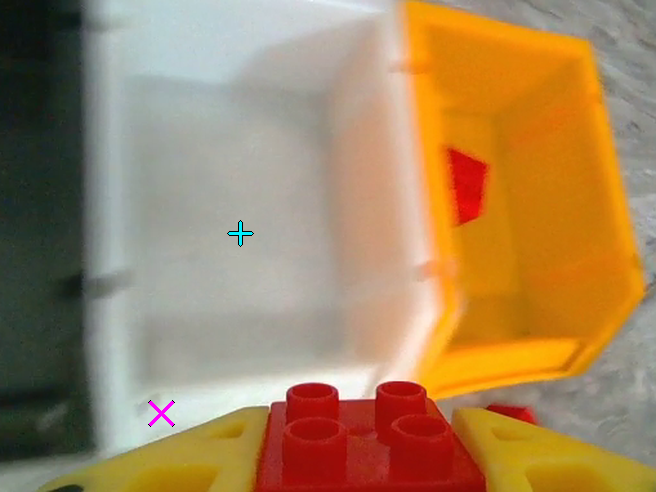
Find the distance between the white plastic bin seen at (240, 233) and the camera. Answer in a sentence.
It's about 10.0 inches away.
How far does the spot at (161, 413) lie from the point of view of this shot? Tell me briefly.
Roughly 7.4 inches from the viewpoint.
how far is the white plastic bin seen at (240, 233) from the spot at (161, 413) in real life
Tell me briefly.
approx 3.8 inches
